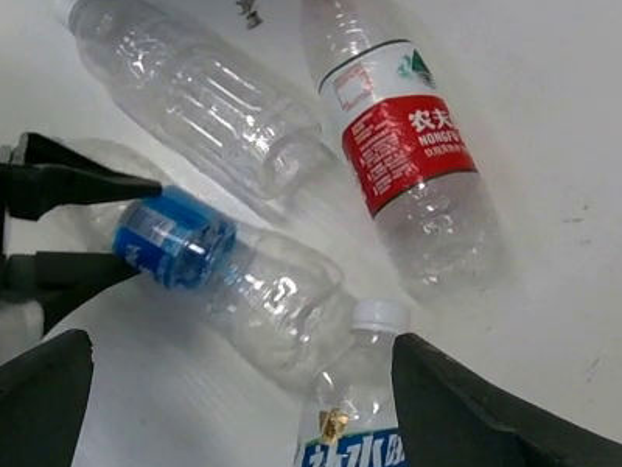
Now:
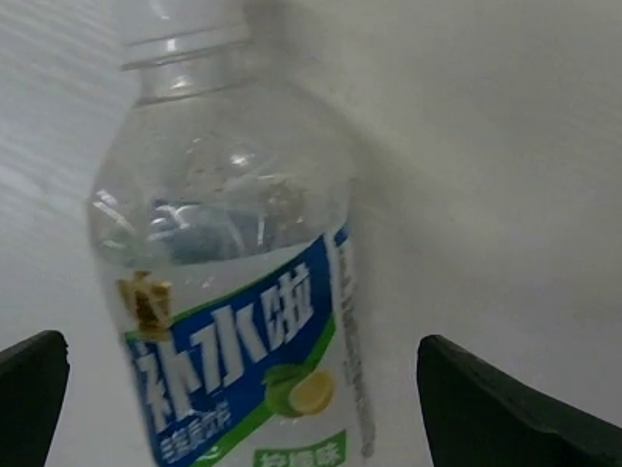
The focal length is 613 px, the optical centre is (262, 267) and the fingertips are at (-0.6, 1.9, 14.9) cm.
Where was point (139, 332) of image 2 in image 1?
[321, 439]
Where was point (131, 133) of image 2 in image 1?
[343, 354]
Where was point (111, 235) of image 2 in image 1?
[322, 392]
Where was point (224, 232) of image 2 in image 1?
[380, 400]
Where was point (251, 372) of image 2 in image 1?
out of view
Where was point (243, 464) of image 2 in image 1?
out of view
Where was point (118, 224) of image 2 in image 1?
[329, 385]
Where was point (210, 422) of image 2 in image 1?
out of view
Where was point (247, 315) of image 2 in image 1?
[379, 443]
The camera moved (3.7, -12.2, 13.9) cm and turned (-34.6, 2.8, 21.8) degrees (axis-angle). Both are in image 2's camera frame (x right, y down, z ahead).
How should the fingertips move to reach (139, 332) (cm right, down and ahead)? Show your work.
In image 1: (321, 439)
Lens distortion: small
With the camera's turn undone = (321, 439) rotated by (34.6, -2.8, -21.8) degrees = (280, 36)
Shift in y = 36 - 332 = -296 px
Pixels from centre = 36 - 267 = -231 px
Depth = (focal length * move down - pixels from centre * move ahead) / shift = (613 * (-12.2) - (-231) * 13.9) / (-296) = (-7478.6 - (-3210.9)) / (-296) = -4267.7 / (-296) = 14.4 cm
Right of the camera = (x - centre x) * depth / focal length = (139 - 262) * 14.4 / 613 = -2.9 cm
Down from the camera = (y - centre y) * depth / focal length = (332 - 267) * 14.4 / 613 = 1.5 cm
From the fingertips = (right, down, depth) - fingertips = (-2.9, 1.5, 14.4) - (-0.6, 1.9, 14.9) = (-2.3, -0.4, -0.5) cm
If I closed now, would that point be between the fingertips? maybe
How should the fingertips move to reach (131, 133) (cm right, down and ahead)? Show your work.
In image 1: (343, 354)
Lens distortion: small
With the camera's turn undone = (343, 354) rotated by (34.6, -2.8, -21.8) degrees = (273, -65)
Shift in y = -65 - 133 = -198 px
Pixels from centre = -65 - 267 = -332 px
Depth = (focal length * move down - pixels from centre * move ahead) / shift = (613 * (-12.2) - (-332) * 13.9) / (-198) = (-7478.6 - (-4614.8)) / (-198) = -2863.8 / (-198) = 14.5 cm
Right of the camera = (x - centre x) * depth / focal length = (131 - 262) * 14.5 / 613 = -3.1 cm
Down from the camera = (y - centre y) * depth / focal length = (133 - 267) * 14.5 / 613 = -3.2 cm
From the fingertips = (right, down, depth) - fingertips = (-3.1, -3.2, 14.5) - (-0.6, 1.9, 14.9) = (-2.5, -5.1, -0.4) cm
If I closed now, would that point be between the fingertips? no
